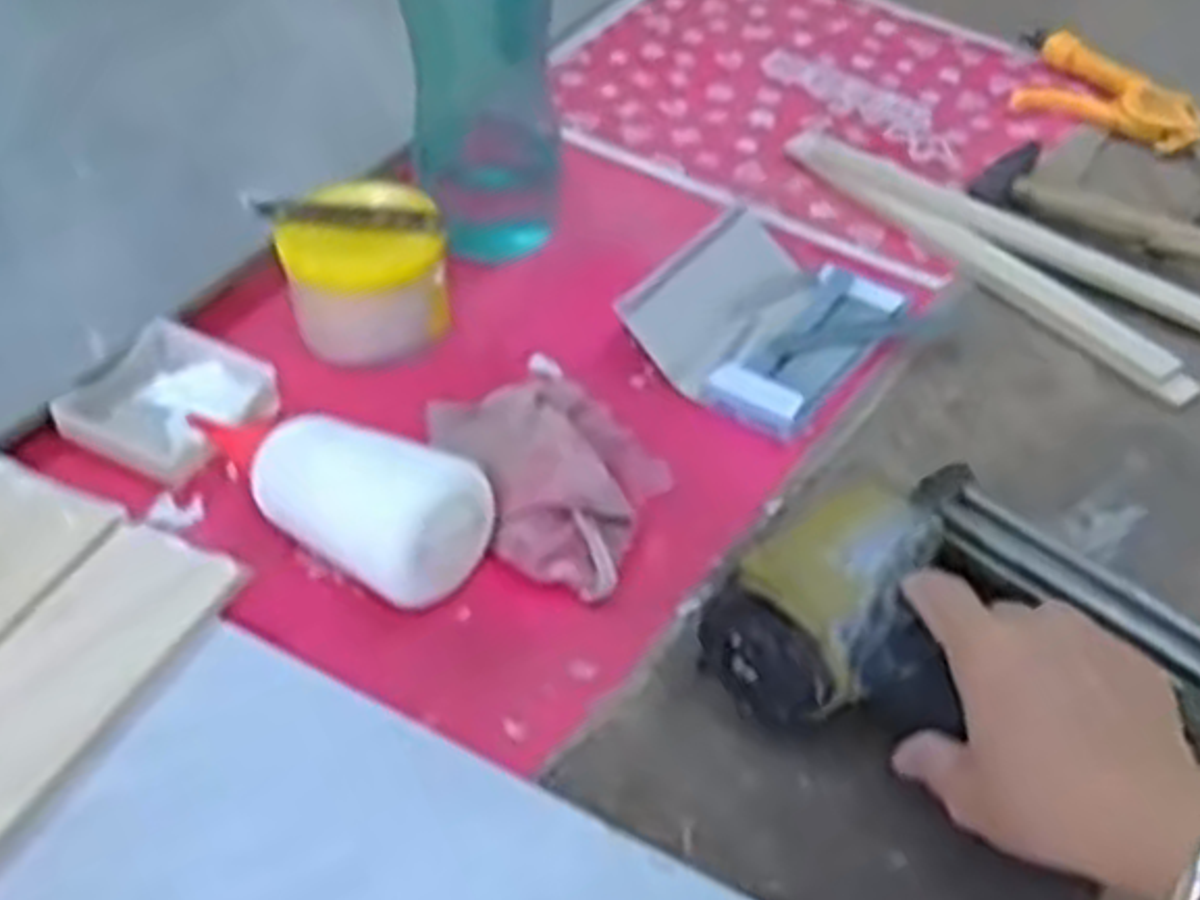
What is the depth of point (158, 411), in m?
0.679
